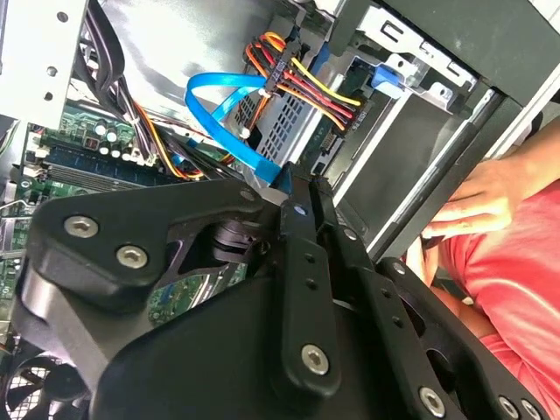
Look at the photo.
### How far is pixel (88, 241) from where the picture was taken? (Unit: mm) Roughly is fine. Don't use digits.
sixty-eight millimetres

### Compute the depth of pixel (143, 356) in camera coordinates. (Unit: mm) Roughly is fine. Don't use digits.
fifty-seven millimetres

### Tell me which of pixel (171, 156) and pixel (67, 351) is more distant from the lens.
pixel (171, 156)

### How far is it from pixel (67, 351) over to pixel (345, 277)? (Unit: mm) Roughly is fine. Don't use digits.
seventy-three millimetres

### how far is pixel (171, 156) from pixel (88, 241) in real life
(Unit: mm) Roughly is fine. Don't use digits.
two hundred twenty-one millimetres

